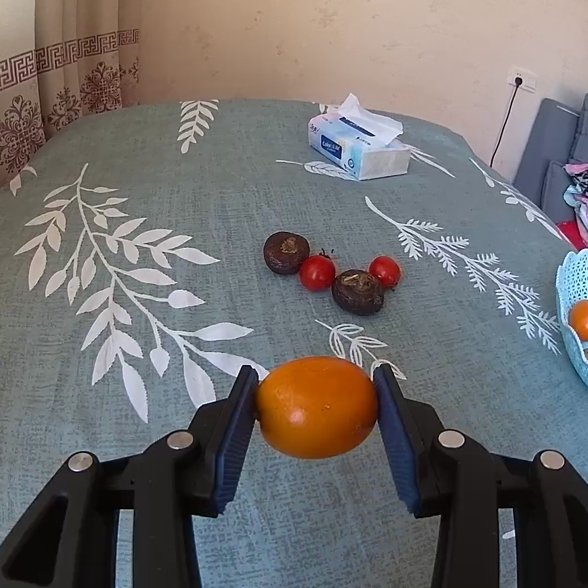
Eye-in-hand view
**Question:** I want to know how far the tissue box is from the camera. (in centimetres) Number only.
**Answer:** 42

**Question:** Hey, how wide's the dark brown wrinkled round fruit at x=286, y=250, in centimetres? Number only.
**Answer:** 4

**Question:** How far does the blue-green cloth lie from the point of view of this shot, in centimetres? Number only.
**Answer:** 14

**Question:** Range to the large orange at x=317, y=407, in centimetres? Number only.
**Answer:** 10

